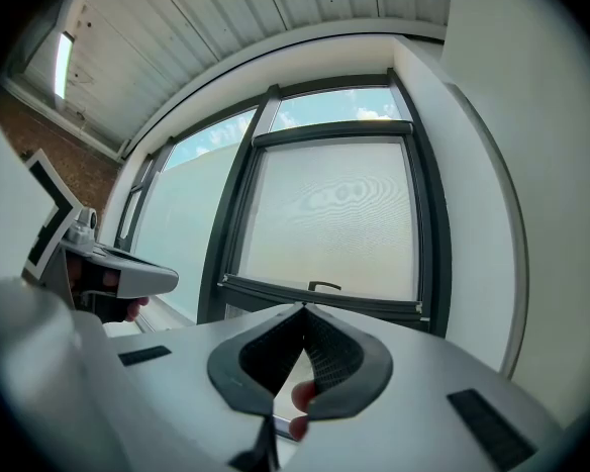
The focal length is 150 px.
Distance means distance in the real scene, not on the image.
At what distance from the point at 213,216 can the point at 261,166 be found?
414 mm

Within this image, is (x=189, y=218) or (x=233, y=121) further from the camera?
(x=233, y=121)

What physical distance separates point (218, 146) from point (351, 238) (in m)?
1.29

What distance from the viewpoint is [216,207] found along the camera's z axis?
0.87 meters

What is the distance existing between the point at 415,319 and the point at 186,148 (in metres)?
2.34

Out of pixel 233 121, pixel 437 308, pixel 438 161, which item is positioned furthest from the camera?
pixel 233 121

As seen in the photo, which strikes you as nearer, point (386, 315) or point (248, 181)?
point (386, 315)

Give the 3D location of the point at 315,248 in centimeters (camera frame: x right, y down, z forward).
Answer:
(8.6, 5.1, 62.6)

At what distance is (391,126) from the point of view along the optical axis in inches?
20.59

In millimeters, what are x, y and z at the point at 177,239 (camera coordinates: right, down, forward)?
(-872, 30, 983)

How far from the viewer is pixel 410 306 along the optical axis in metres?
0.40

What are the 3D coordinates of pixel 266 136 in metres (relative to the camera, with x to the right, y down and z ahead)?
(-0.169, -0.556, 0.759)

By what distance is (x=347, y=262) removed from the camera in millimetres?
571

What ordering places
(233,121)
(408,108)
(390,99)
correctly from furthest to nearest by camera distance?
(233,121) > (390,99) > (408,108)

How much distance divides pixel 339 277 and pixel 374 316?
0.19 meters

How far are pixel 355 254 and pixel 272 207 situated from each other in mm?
447

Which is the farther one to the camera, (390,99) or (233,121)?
(233,121)

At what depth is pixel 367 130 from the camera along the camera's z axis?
0.57 meters

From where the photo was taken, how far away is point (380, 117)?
68.3 cm

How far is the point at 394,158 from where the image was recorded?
23.43 inches

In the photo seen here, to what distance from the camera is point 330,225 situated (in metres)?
0.63

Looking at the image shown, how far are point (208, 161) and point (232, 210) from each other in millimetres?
700

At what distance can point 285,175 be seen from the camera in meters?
0.77
